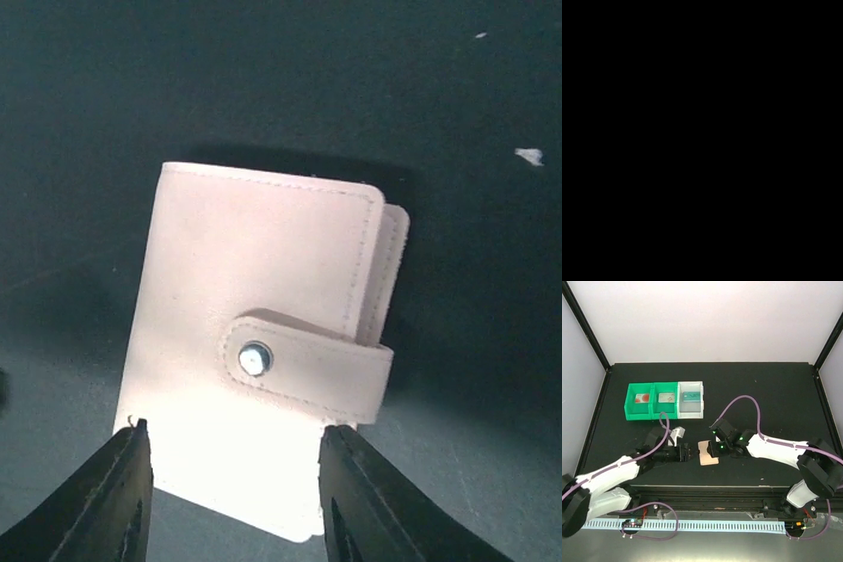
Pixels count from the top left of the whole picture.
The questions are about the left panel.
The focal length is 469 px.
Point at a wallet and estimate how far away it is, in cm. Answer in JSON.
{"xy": [257, 304], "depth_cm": 13.8}
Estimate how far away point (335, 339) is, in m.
0.132
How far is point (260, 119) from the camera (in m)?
0.155
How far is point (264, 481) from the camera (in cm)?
13.9
